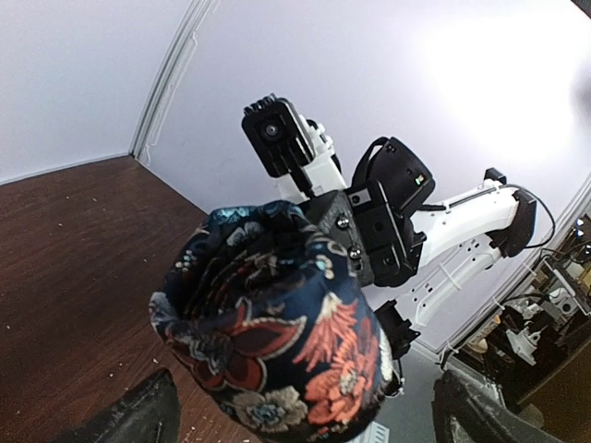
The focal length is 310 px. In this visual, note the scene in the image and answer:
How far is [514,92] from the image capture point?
0.519 m

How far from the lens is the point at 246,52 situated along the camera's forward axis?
648 mm

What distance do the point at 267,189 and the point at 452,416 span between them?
2.283ft

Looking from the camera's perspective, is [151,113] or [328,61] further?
[151,113]

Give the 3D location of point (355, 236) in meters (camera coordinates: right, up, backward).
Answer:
(0.033, -0.004, -0.196)

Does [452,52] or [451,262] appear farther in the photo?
[452,52]

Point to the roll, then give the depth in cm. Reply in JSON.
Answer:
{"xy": [277, 323], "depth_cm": 6.9}

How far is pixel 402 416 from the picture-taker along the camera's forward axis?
49.2 centimetres

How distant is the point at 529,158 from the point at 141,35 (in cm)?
91.5

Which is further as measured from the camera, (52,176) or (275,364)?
(52,176)

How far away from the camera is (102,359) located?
1.028 ft

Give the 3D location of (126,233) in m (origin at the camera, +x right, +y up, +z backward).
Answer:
(-0.329, -0.005, -0.513)

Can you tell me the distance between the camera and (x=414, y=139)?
24.29 inches

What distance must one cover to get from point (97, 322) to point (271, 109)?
0.366 metres

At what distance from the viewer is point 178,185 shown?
0.806 m

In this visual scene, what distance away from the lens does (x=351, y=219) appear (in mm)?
199

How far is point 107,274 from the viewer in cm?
42.0

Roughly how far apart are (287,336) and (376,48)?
674mm
